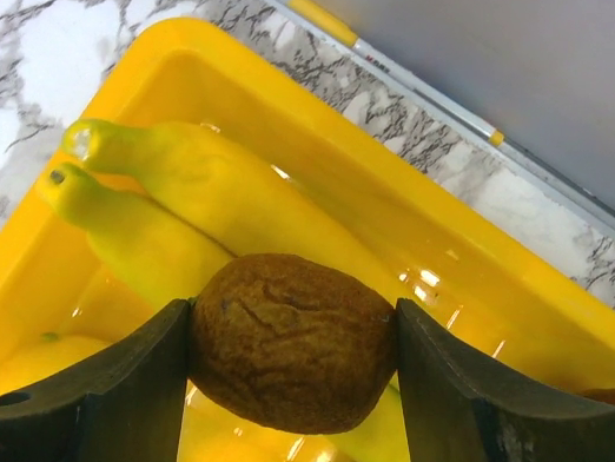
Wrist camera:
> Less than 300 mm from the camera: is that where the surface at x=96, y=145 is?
Yes.
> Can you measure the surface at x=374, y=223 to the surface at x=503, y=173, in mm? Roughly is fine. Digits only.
77
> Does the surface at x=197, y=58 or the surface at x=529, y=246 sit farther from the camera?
surface at x=529, y=246
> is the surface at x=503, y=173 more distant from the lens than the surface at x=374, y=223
Yes.
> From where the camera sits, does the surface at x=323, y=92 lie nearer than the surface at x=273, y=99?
No.
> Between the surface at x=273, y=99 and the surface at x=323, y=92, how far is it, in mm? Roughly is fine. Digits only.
70
